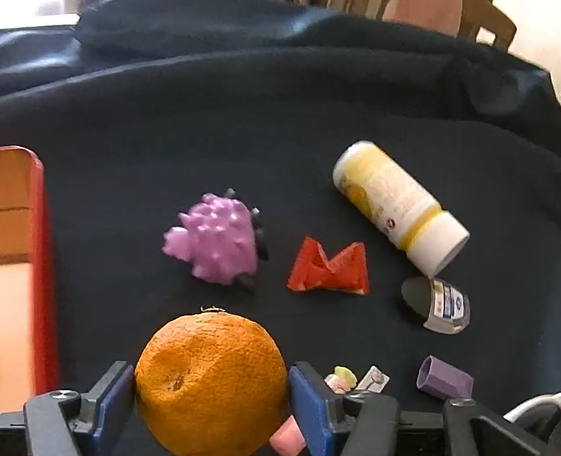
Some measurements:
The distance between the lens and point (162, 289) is 0.275 m.
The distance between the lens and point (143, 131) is 0.351 m.
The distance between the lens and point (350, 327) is 0.290 m.
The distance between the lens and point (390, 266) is 0.332 m.
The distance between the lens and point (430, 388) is 0.263 m.
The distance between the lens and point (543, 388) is 0.289 m.
